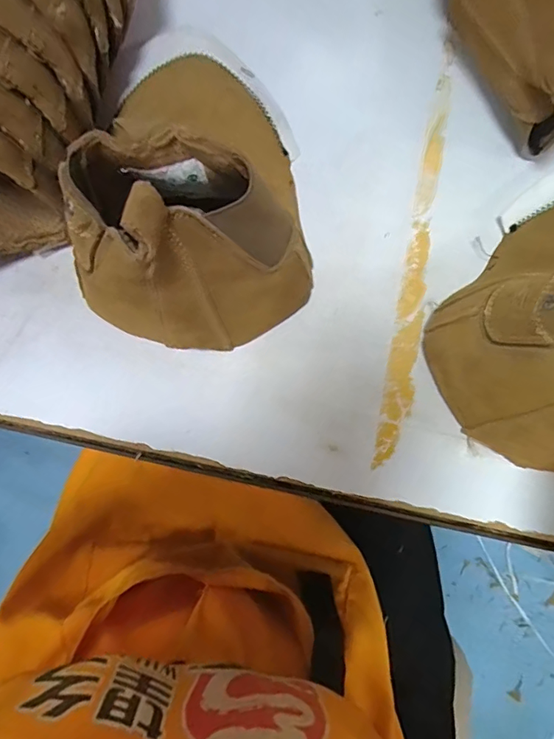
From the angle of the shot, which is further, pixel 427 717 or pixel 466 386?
pixel 427 717

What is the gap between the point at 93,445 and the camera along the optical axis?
0.333 m

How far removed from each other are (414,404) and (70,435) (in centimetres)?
23.6

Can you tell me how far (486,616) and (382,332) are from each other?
94.4 centimetres

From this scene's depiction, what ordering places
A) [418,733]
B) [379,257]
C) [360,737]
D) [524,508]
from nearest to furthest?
[360,737]
[524,508]
[379,257]
[418,733]

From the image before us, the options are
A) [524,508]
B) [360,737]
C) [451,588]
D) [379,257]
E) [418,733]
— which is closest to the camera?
[360,737]

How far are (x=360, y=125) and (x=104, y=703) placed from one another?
435 millimetres

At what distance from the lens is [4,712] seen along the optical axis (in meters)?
0.248

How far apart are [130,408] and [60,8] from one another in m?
0.243

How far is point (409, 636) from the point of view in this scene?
1.555 ft

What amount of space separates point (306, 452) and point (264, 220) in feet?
0.495

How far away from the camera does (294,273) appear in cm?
30.9

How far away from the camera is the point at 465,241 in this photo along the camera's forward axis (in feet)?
1.193

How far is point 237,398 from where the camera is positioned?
33.2cm

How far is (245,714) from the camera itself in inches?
10.14

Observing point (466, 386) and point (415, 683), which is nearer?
point (466, 386)

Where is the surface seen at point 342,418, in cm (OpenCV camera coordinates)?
(4.5, 3.3, 32.8)

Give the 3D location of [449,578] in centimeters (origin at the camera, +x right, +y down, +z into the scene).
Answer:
(36.9, 44.6, 103.1)

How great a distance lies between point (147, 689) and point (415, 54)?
0.545 meters

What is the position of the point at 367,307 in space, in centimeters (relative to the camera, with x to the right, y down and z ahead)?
(6.6, -4.5, 35.1)

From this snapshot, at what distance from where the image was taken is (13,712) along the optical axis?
0.247 meters

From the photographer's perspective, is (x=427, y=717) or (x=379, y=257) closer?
(x=379, y=257)

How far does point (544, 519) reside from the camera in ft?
1.019
